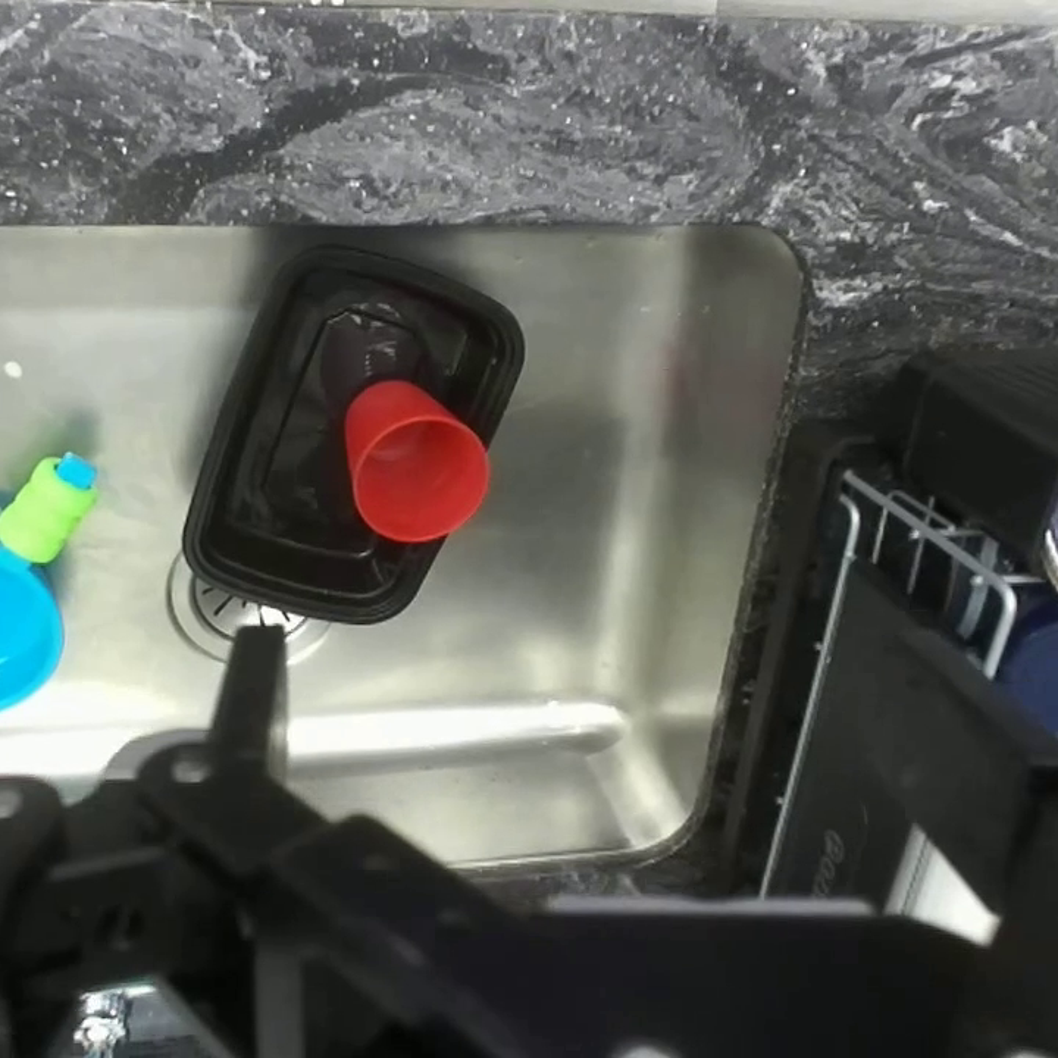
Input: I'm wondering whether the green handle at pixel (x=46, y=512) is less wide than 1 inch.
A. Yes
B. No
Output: B. No
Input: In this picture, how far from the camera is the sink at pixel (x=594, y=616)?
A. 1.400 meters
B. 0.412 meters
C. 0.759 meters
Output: C. 0.759 meters
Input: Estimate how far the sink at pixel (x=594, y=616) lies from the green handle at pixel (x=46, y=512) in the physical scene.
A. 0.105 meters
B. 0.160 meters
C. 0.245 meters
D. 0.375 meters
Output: D. 0.375 meters
